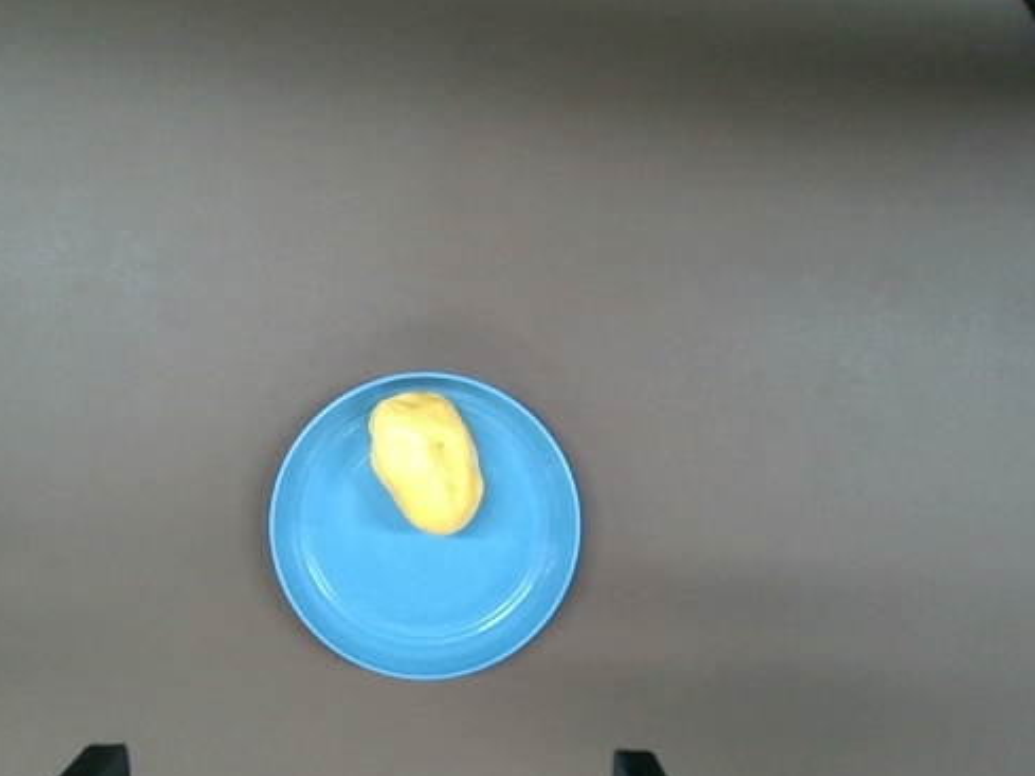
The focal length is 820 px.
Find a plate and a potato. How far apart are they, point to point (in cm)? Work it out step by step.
Plate: at (411, 603), depth ≈ 54.3 cm
Potato: at (424, 457), depth ≈ 48.7 cm
Gap in the image plane ≈ 9.6 cm
Depth gap = 54.3 - 48.7 = 5.6 cm
Distance = sqrt(gap in the image plane^2 + depth gap^2) = sqrt(9.6^2 + 5.6^2) = 11.1 cm
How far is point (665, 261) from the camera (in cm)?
53.8
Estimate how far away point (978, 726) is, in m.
0.558
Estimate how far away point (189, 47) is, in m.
0.529
